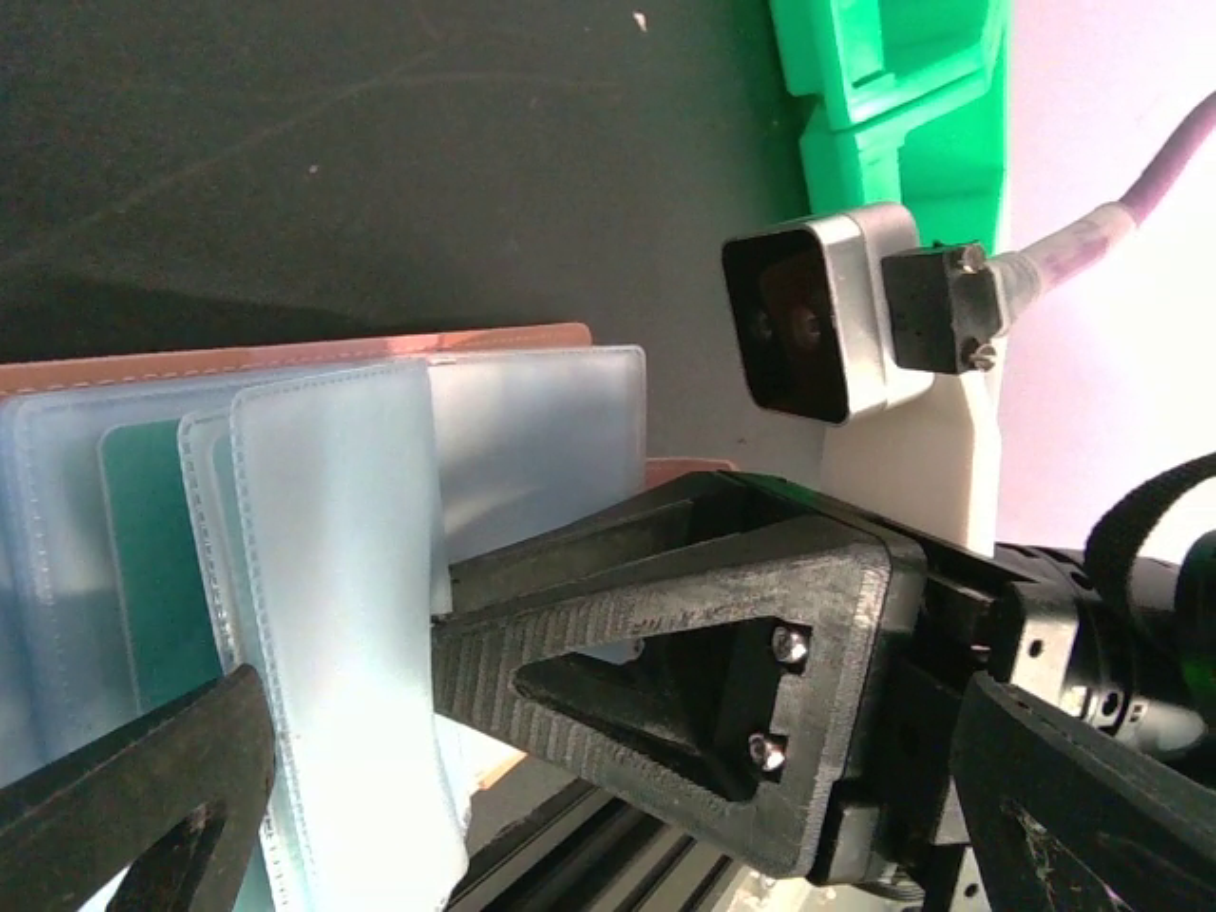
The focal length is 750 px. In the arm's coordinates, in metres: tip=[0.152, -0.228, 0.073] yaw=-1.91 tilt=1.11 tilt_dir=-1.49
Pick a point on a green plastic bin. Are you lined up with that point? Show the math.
Green plastic bin: at (867, 57)
Going straight down, the gripper lands at: (380, 661)
Offset right in the picture ~ 0.237 m
Offset up in the picture ~ 0.179 m
Picture right, in the arm's axes = (cos(yaw), sin(yaw)) = (cos(-1.91), sin(-1.91)) = (-0.333, -0.943)
Picture up, in the arm's axes = (-sin(yaw), cos(yaw)) = (0.943, -0.333)
Move = offset right * picture right + offset up * picture up = 0.237 * (-0.333, -0.943) + 0.179 * (0.943, -0.333) = (0.090, -0.283) m
Target = tip + move = (0.152, -0.228) + (0.090, -0.283) = (0.242, -0.511) m
Distance to move = sqrt(0.090**2 + (-0.283)**2) = 0.297 m
Lined up (within 0.02 m)? 0.297 >= 0.02, so no
